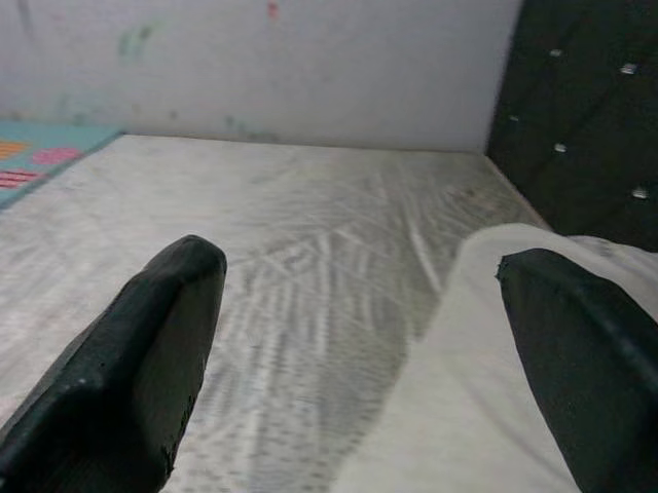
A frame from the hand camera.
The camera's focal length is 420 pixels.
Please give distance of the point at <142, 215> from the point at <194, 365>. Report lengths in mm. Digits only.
895
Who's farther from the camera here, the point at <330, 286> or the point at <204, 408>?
point at <330, 286>
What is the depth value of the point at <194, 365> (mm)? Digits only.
82
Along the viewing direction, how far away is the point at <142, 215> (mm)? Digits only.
892
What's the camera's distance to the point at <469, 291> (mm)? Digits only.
542
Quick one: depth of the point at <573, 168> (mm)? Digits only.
867
